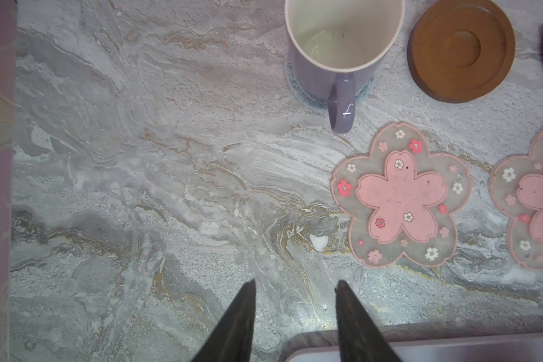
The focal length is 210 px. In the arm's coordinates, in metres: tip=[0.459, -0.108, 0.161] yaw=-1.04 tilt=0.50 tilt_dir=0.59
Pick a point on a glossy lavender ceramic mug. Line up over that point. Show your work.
Glossy lavender ceramic mug: at (332, 33)
Where the gripper would land: (297, 224)
Gap right in the picture ≈ 0.041 m
Gap up in the picture ≈ 0.207 m
Picture right, in the arm's axes = (cos(yaw), sin(yaw)) = (cos(-1.04), sin(-1.04)) = (0.506, -0.862)
Picture up, in the arm's axes = (-sin(yaw), cos(yaw)) = (0.862, 0.506)
Move = gap right × picture right + gap up × picture up = 0.041 × (0.506, -0.862) + 0.207 × (0.862, 0.506) = (0.199, 0.069) m
New position = tip + move = (0.459, -0.108) + (0.199, 0.069) = (0.658, -0.039) m
Length of the move = √(0.199² + 0.069²) = 0.211 m
Lined up already (within 0.02 m)? 0.211 ≥ 0.02, so no
